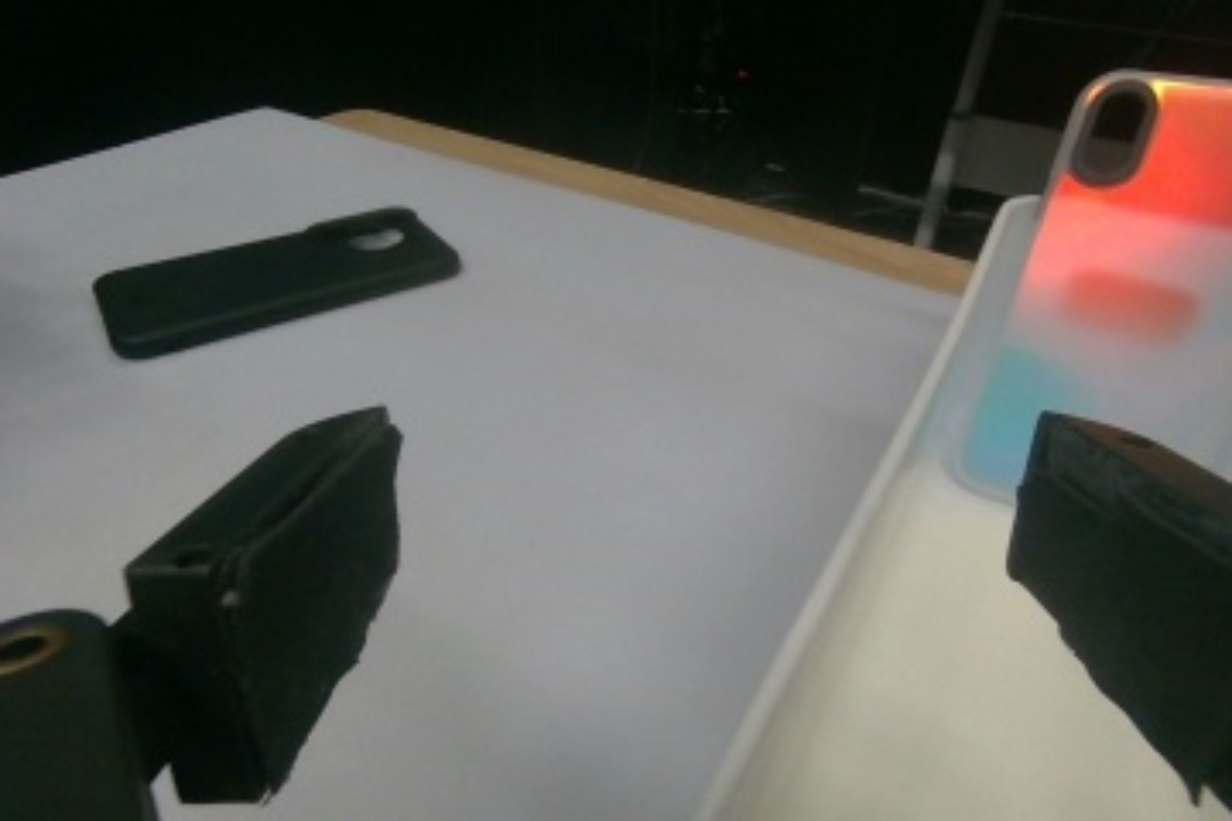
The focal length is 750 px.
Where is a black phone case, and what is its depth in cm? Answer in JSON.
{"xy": [272, 278], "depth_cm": 36.6}
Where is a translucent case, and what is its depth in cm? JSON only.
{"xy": [1161, 258], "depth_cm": 24.0}
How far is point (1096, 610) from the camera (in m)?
0.080
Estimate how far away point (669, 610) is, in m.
0.231
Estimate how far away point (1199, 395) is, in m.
0.255
